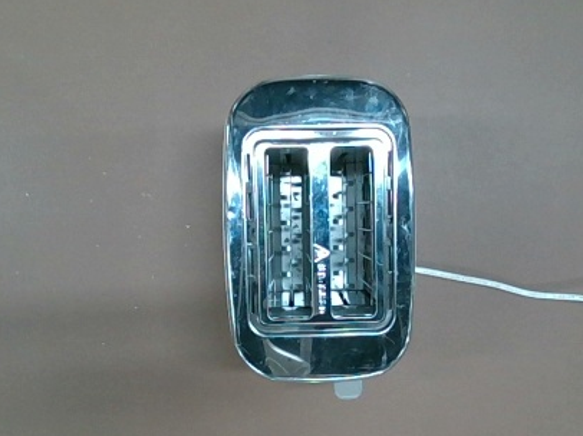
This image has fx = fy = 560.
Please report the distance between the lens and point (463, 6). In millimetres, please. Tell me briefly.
Somewhere near 625mm.
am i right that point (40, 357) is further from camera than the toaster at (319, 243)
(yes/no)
Yes.
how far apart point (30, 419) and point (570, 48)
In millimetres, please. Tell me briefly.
Estimated: 746mm.
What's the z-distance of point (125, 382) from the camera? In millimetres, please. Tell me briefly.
Approximately 631mm.
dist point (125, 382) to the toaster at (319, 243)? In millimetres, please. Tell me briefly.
Roughly 327mm in a straight line.
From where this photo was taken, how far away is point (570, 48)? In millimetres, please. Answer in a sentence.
The depth is 624mm.
